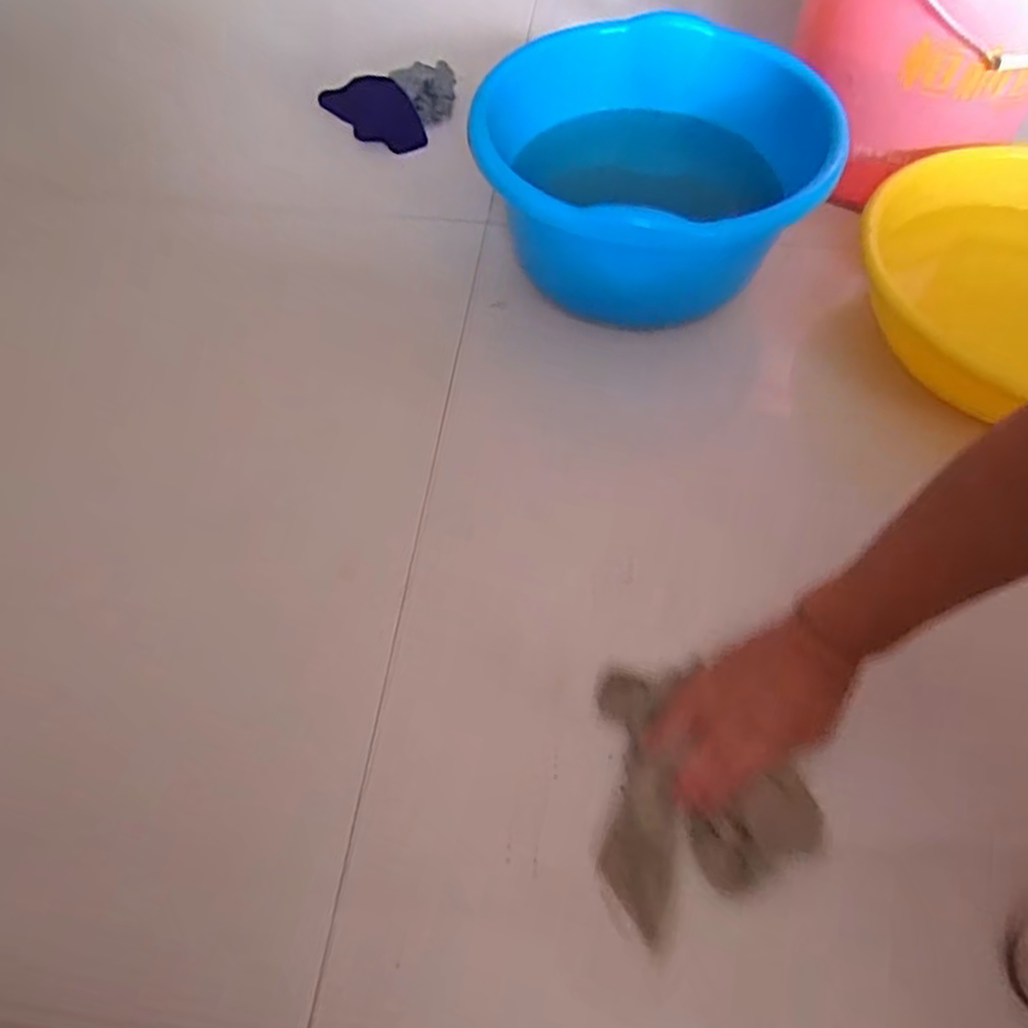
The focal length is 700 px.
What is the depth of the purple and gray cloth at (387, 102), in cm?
93.5
